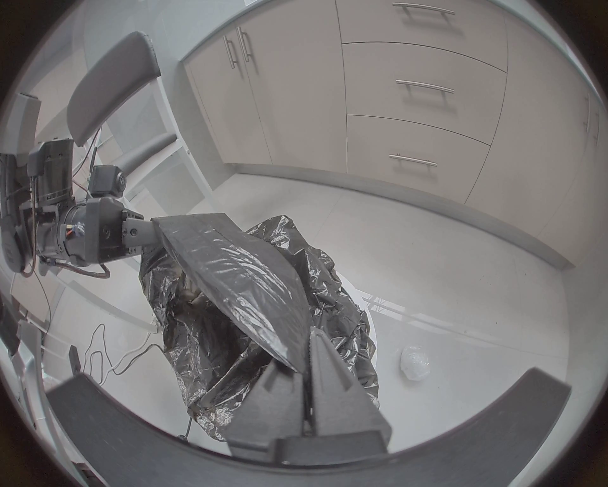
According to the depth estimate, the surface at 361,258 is 49.4 centimeters from the camera.
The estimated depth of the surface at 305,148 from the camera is 60.8 centimeters.
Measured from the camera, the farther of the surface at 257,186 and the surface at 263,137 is the surface at 257,186.
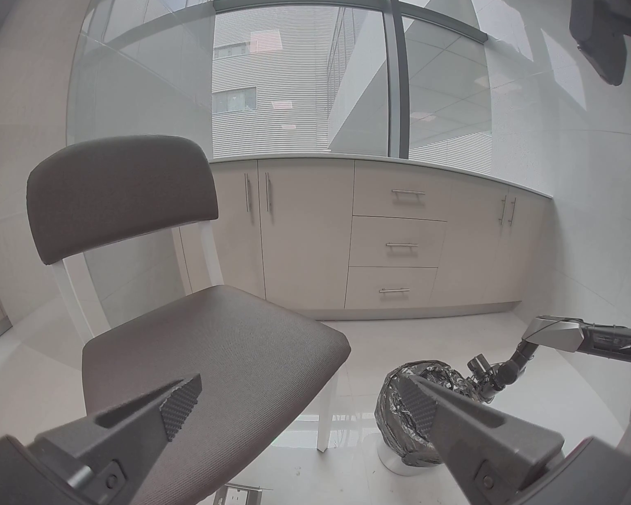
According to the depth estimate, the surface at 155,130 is 66.9 centimeters from the camera.
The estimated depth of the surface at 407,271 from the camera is 95.3 centimeters.
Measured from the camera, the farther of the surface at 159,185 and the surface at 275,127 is the surface at 275,127.
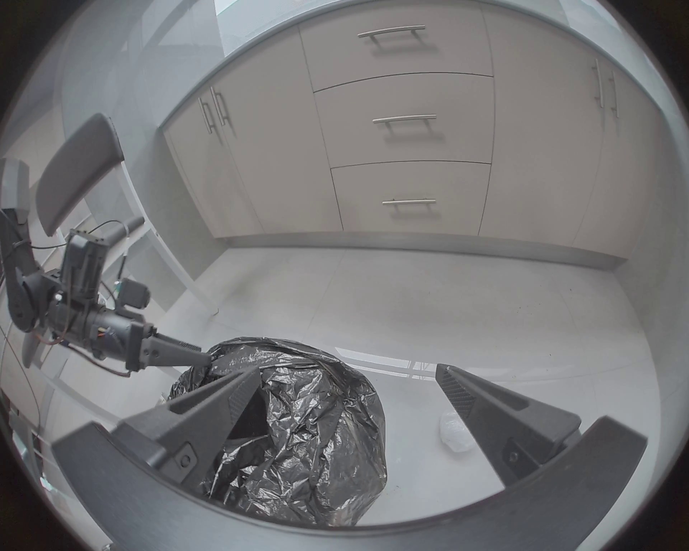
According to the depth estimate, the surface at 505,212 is 41.9 centimeters from the camera.
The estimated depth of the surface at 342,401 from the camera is 14.2 centimeters.
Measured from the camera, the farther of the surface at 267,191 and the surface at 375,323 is the surface at 267,191.
